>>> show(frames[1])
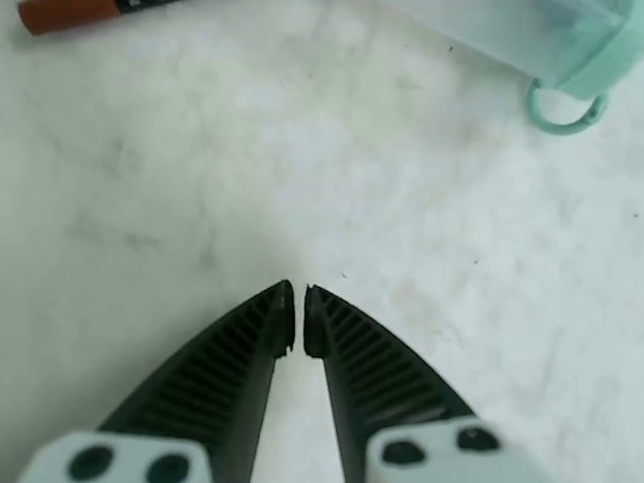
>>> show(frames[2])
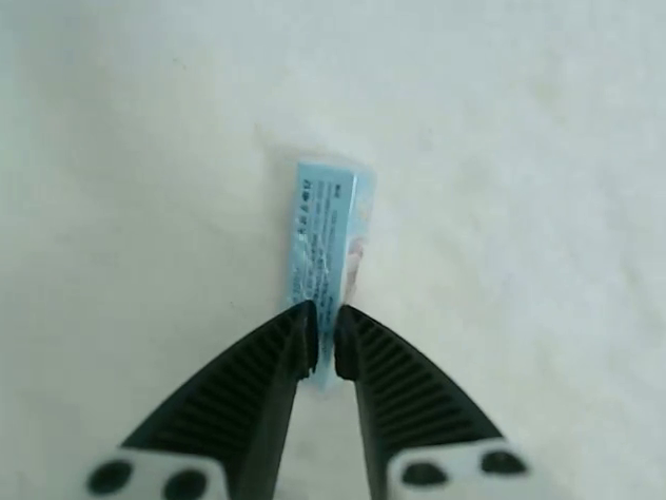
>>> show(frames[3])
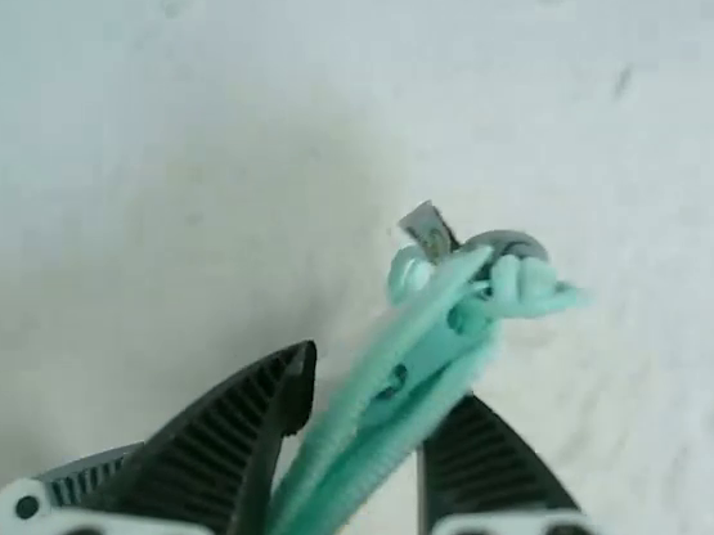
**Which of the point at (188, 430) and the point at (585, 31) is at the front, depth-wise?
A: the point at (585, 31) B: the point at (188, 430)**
B

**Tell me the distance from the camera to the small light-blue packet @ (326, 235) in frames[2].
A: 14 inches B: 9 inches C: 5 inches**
C

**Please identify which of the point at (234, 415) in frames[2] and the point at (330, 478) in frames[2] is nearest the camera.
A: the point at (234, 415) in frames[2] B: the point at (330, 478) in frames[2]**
A

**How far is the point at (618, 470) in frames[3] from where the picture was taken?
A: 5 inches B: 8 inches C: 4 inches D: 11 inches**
D

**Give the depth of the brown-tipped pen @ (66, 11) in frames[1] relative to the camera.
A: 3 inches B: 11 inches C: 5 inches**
C

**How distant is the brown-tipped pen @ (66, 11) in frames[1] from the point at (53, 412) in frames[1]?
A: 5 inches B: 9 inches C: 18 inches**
A

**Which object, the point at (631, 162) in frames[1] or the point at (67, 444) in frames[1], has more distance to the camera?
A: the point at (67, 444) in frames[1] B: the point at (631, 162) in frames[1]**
B

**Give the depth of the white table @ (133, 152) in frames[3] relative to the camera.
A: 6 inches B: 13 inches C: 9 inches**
B

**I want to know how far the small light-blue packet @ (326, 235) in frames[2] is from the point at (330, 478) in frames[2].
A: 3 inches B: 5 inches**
A

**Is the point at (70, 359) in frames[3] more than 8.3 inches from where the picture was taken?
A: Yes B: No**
A

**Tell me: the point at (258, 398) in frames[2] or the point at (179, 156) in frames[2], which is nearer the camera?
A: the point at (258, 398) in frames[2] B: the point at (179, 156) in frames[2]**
A

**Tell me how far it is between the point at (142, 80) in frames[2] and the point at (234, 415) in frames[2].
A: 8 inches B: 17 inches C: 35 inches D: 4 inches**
D

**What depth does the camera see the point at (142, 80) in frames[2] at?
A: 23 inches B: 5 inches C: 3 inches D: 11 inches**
B

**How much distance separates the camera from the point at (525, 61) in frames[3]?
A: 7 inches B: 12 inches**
B

